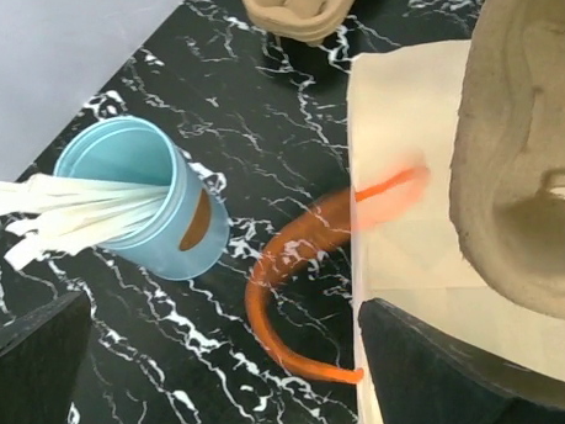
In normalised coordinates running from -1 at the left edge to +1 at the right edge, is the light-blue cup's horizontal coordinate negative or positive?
Negative
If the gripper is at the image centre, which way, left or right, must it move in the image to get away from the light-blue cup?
Right
